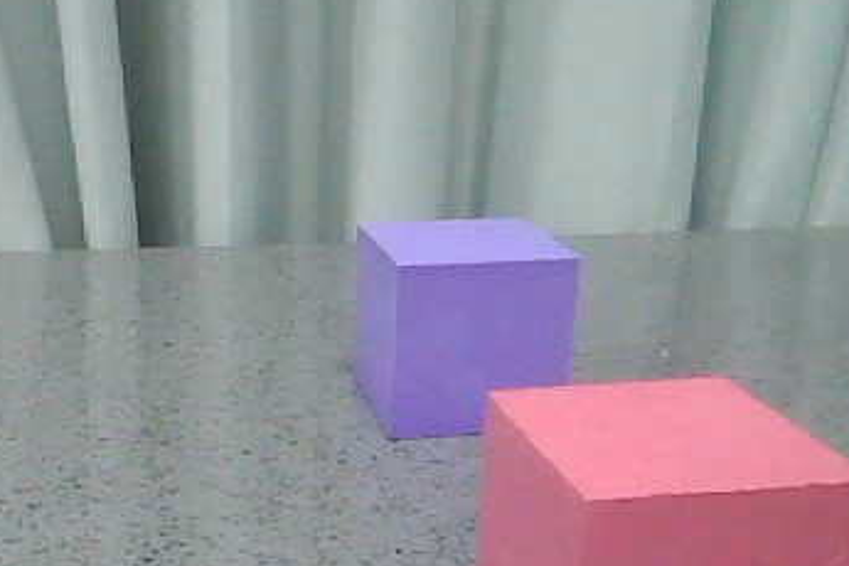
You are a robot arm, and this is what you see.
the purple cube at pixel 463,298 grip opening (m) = 0.076
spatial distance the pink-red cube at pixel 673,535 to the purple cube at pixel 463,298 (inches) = 6.6
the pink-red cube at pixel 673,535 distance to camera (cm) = 23.2
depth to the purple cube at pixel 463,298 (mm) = 385
